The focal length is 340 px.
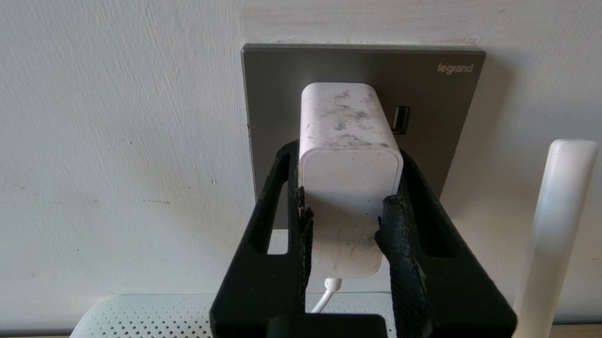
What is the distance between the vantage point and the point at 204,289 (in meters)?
0.21

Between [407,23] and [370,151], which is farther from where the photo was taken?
[407,23]

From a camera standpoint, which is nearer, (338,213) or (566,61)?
(338,213)

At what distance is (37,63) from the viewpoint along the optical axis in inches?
5.15

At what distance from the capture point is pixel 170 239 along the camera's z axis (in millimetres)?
185

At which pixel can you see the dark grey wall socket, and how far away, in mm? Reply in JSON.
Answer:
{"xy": [437, 105], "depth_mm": 135}

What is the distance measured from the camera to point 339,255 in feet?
0.38

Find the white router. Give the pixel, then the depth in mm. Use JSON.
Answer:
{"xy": [143, 315], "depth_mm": 206}

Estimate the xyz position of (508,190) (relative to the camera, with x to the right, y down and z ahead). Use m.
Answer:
(0.107, 0.011, 0.172)

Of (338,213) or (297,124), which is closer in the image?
(338,213)

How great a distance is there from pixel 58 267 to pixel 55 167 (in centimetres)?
7.2

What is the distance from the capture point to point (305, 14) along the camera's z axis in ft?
0.40

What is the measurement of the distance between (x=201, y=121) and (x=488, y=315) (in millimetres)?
122

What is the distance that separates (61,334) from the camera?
230mm

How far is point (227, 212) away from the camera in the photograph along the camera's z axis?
0.17 metres

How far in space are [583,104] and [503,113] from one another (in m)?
0.04

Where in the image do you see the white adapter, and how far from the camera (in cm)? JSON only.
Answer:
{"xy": [350, 131], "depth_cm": 10.1}

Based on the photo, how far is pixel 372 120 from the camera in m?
0.11

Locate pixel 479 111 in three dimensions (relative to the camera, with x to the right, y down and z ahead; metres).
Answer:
(0.078, -0.025, 0.146)

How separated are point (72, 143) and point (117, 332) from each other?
0.12m
